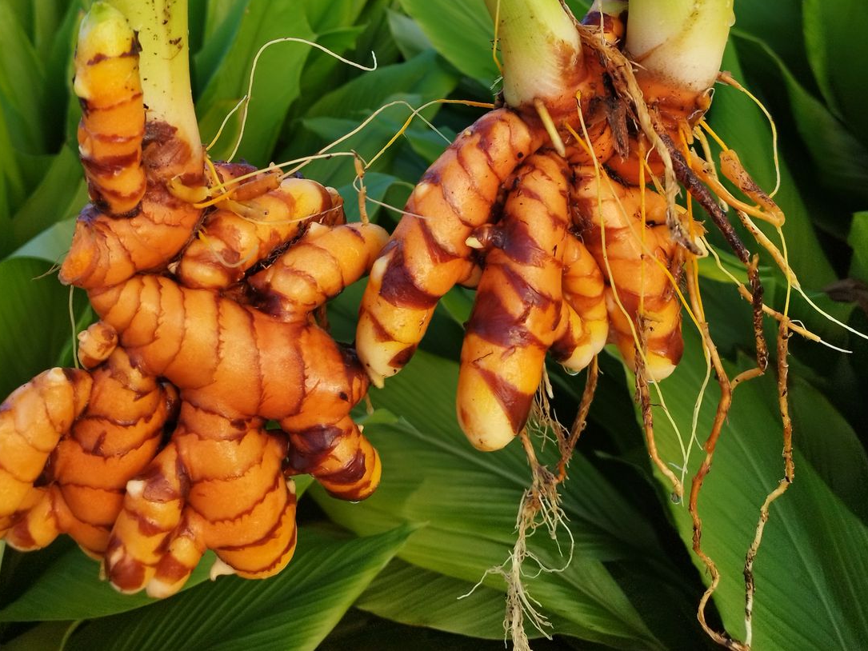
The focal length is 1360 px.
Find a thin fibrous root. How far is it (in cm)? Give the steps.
Location: (782, 485)
Edges: (747, 646), (787, 321)
Apparent size = sqrt((787 - 747)^2 + (646 - 321)^2) = 327 px
True size: about 10.1 cm
Distance = focal length * true size / apparent size = 1360 * 10.1 / 327 = 42.0 cm
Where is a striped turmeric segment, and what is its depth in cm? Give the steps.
Location: (514, 307)
Edges: (483, 449), (546, 152)
Apparent size = sqrt((546 - 483)^2 + (449 - 152)^2) = 304 px
True size: about 8.6 cm
Distance = focal length * true size / apparent size = 1360 * 8.6 / 304 = 38.5 cm
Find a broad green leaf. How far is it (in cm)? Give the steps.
Location: (490, 511)
Edges: (370, 427), (658, 643)
Apparent size = sqrt((658 - 370)^2 + (643 - 427)^2) = 360 px
True size: about 14.2 cm
Distance = focal length * true size / apparent size = 1360 * 14.2 / 360 = 53.6 cm
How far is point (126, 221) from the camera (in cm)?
37.0
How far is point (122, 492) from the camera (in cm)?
38.7
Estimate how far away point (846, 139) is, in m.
0.66
